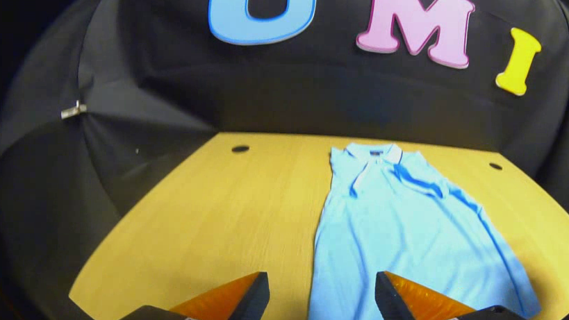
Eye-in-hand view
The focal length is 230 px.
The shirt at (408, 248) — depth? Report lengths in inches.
10.7 in
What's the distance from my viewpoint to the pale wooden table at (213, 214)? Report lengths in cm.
39.3 cm
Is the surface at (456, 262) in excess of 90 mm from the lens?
yes
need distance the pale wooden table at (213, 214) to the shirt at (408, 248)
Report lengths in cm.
33.8 cm
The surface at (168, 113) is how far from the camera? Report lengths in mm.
683 mm
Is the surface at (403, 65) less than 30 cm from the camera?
no
